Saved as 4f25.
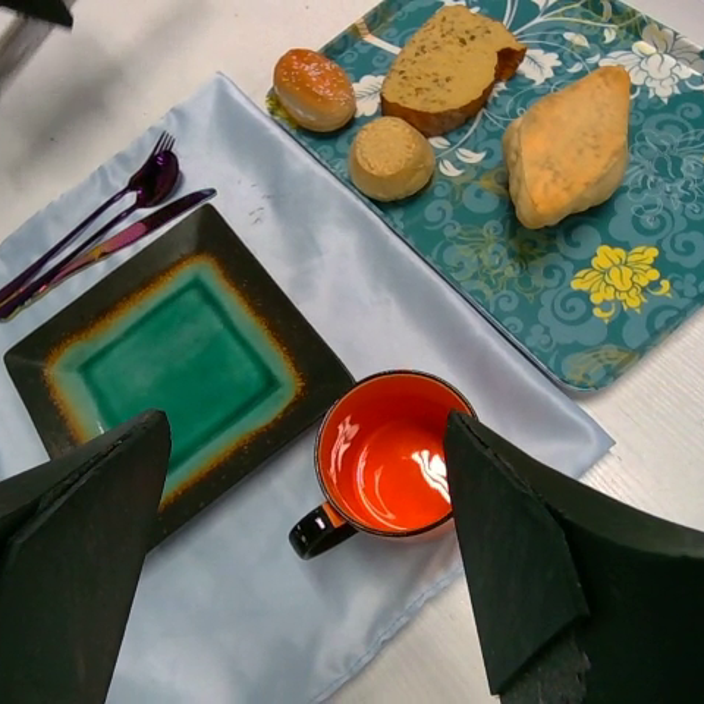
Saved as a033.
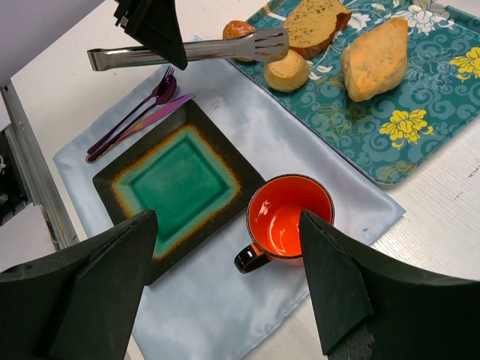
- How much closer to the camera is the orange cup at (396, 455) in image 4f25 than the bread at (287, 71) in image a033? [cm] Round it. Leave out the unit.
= 5
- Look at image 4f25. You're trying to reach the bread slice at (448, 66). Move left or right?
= right
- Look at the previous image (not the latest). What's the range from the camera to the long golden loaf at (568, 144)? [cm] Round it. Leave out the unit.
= 38
